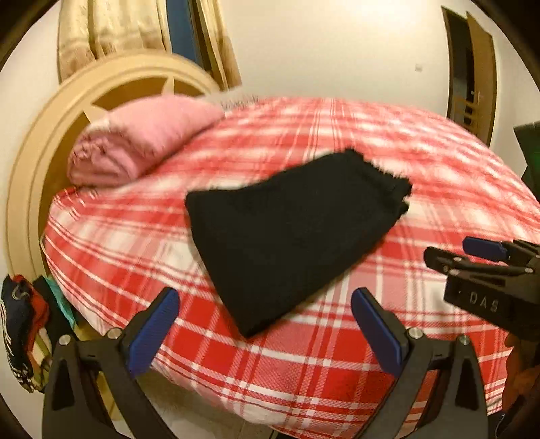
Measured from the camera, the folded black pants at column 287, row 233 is 236 mm away.
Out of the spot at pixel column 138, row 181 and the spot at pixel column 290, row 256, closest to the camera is the spot at pixel column 290, row 256.
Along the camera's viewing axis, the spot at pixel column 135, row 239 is 310 mm out.
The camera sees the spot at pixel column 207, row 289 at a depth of 232 mm.
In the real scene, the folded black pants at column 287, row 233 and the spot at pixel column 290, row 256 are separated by 32 mm, point to point.
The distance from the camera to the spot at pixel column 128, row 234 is 322 mm.
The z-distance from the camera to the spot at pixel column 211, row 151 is 543 mm.
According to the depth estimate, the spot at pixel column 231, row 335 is 196 mm from the camera.
